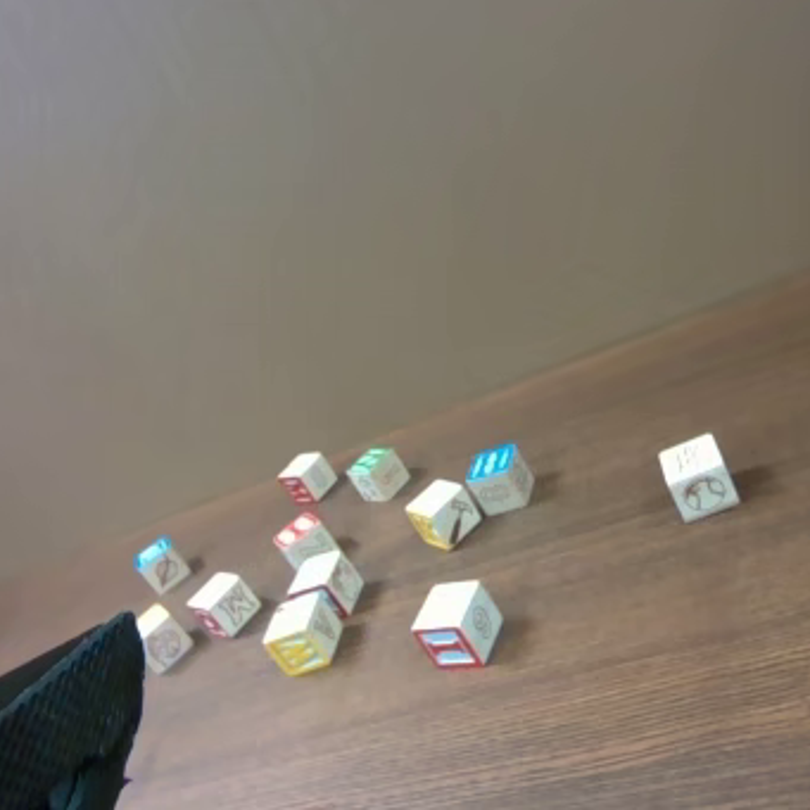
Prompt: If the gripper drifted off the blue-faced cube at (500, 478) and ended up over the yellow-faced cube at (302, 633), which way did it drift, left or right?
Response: left

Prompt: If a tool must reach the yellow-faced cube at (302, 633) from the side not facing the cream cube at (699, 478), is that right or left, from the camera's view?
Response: left

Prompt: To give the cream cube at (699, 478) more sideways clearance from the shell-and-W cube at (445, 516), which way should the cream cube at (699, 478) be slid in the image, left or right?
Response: right

